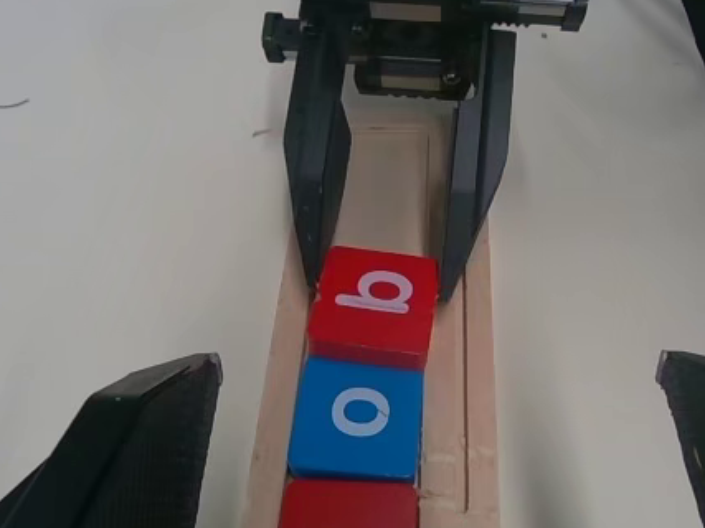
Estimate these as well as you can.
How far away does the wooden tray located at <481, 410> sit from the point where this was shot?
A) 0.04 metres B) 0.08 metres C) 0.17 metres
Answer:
C
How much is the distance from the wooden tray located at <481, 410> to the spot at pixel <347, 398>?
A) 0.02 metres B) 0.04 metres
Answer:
B
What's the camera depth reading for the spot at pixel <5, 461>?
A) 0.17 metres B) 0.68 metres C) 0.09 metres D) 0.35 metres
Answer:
A
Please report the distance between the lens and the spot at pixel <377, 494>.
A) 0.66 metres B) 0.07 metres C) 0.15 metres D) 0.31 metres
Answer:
C
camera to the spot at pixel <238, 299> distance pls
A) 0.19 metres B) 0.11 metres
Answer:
A
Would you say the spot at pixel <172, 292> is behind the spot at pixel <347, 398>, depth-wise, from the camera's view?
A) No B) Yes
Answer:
B
